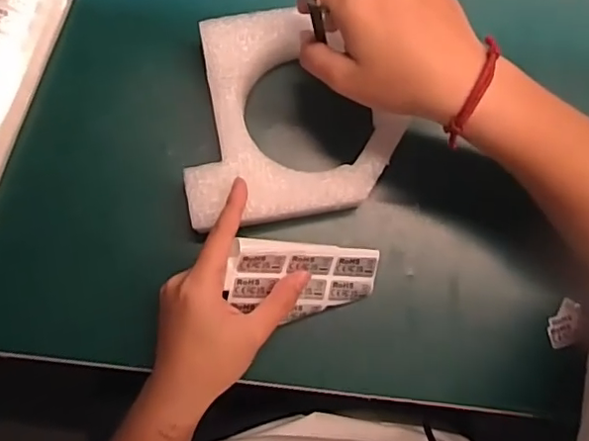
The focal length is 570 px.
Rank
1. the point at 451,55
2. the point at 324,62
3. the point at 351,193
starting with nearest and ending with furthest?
the point at 451,55
the point at 324,62
the point at 351,193

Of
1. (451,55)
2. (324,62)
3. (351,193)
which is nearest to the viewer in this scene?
(451,55)

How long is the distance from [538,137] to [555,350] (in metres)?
0.184

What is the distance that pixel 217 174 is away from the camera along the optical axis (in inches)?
15.59

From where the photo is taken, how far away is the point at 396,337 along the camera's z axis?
1.415ft

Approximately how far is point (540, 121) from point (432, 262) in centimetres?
14.2

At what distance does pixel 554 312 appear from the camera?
0.426 metres

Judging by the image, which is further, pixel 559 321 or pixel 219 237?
pixel 559 321

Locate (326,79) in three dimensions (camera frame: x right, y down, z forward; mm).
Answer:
(19, -86, 350)

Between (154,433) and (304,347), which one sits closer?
(154,433)

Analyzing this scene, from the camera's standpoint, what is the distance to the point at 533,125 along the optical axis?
0.320 m

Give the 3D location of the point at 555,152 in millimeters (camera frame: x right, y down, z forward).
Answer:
(148, -38, 324)

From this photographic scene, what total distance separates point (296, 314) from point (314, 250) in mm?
49

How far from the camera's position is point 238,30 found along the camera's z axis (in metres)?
0.409

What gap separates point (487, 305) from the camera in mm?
426

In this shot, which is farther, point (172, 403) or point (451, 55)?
point (172, 403)

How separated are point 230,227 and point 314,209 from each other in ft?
0.204

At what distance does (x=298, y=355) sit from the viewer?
16.58 inches

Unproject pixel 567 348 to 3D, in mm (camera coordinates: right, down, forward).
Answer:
(203, 95, 424)

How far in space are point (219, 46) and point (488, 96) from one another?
0.194m

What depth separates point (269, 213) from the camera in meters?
0.393

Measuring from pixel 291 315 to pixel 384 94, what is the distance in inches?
6.46

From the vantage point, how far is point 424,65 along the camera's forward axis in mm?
314
